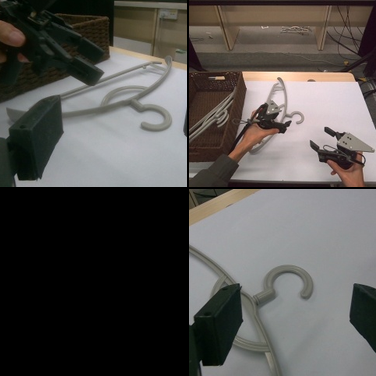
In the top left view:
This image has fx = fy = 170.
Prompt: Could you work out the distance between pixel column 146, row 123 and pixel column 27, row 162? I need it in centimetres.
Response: 23.5 cm.

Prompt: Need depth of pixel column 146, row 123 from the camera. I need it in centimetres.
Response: 27.4 cm.

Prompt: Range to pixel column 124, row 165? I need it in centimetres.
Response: 21.8 cm.

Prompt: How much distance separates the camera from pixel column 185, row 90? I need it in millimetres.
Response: 356 mm.

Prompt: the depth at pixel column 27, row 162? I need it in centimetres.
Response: 7.0 cm.

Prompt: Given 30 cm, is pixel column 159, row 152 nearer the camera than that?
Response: Yes.

